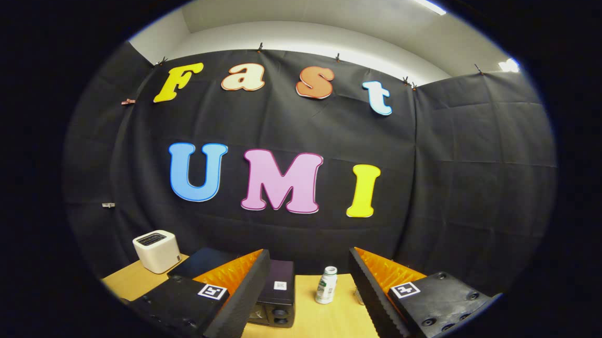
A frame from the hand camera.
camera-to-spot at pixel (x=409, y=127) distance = 954 mm
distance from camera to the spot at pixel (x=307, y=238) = 755 mm
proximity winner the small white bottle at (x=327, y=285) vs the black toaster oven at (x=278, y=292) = the black toaster oven
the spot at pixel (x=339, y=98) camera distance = 881 mm
